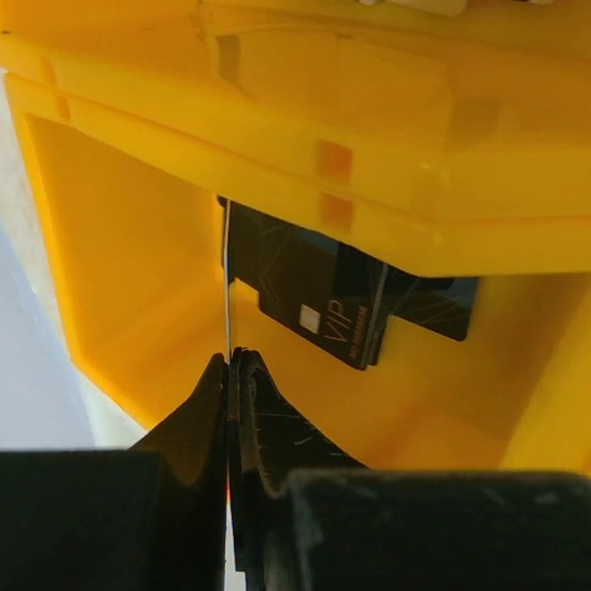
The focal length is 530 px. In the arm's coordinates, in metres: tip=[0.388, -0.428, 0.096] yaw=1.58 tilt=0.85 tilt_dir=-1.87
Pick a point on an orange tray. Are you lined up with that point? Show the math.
Orange tray: at (127, 271)
Going straight down, the gripper lands at: (368, 281)
Offset right in the picture ≈ -0.079 m
Offset up in the picture ≈ -0.014 m
Picture right, in the arm's axes = (cos(yaw), sin(yaw)) = (cos(1.58), sin(1.58)) = (-0.009, 1.000)
Picture up, in the arm's axes = (-sin(yaw), cos(yaw)) = (-1.000, -0.009)
Move = offset right · picture right + offset up · picture up = -0.079 · (-0.009, 1.000) + (-0.014) · (-1.000, -0.009) = (0.015, -0.079) m
New position = tip + move = (0.388, -0.428) + (0.015, -0.079) = (0.403, -0.507) m
Length of the move = √(0.015² + (-0.079)²) = 0.080 m
Lined up (within 0.02 m)? 0.080 ≥ 0.02, so no
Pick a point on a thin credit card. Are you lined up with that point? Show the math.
Thin credit card: at (228, 277)
Going straight down, the gripper lands at: (368, 281)
Offset right in the picture ≈ -0.071 m
Offset up in the picture ≈ -0.034 m
Picture right, in the arm's axes = (cos(yaw), sin(yaw)) = (cos(1.58), sin(1.58)) = (-0.009, 1.000)
Picture up, in the arm's axes = (-sin(yaw), cos(yaw)) = (-1.000, -0.009)
Move = offset right · picture right + offset up · picture up = -0.071 · (-0.009, 1.000) + (-0.034) · (-1.000, -0.009) = (0.035, -0.071) m
New position = tip + move = (0.388, -0.428) + (0.035, -0.071) = (0.423, -0.499) m
Length of the move = √(0.035² + (-0.071)²) = 0.079 m
Lined up (within 0.02 m)? 0.079 ≥ 0.02, so no
